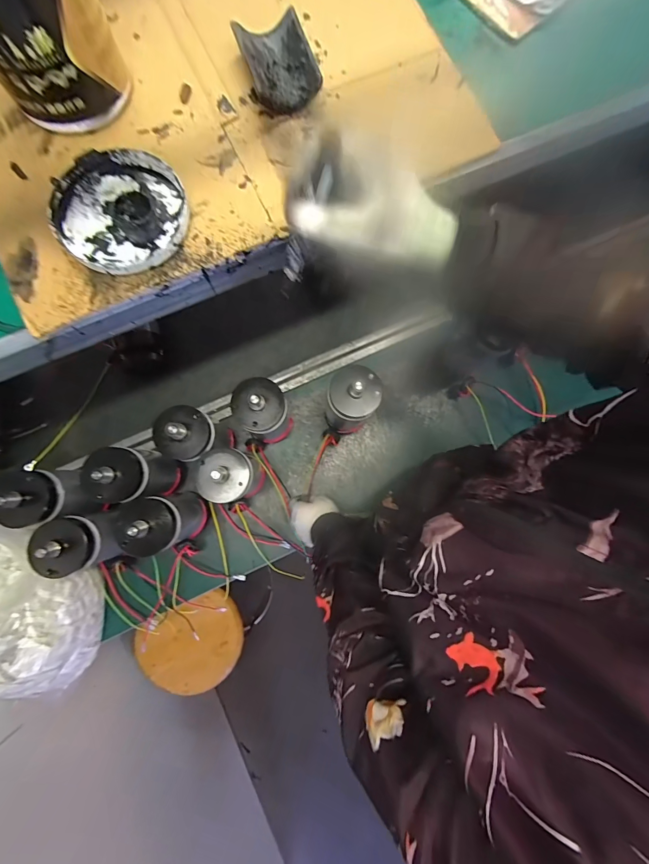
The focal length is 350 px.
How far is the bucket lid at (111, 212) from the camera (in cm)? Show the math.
Endpoints: (48, 212), (190, 212)
Real size ≈ 13.0 cm
Size in pixels = 190 - 48 = 142 px
Depth = focal length · real size / size in pixels = 350 · 13.0 / 142 = 32.0 cm
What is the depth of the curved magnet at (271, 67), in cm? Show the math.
Endpoints: (232, 21), (306, 107)
Real size ≈ 11.5 cm
Size in pixels = √((306 - 232)² + (107 - 21)²) = 113 px
Depth = focal length · real size / size in pixels = 350 · 11.5 / 113 = 35.6 cm
